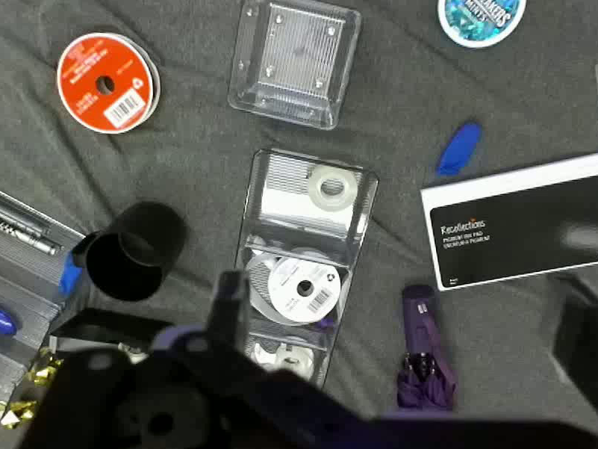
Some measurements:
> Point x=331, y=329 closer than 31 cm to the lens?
No.
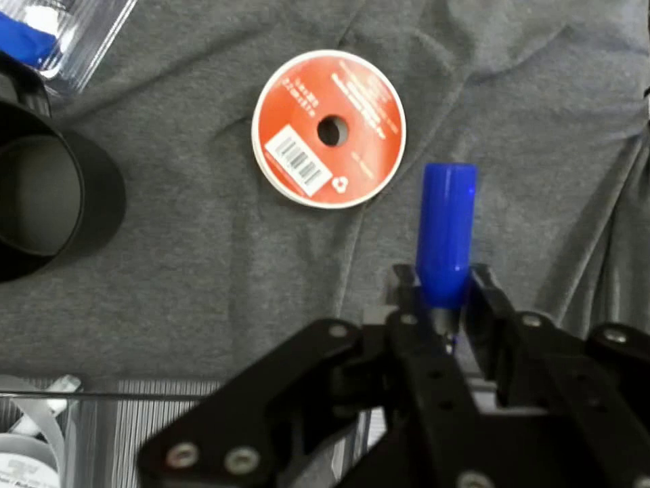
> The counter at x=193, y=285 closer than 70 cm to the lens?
Yes.
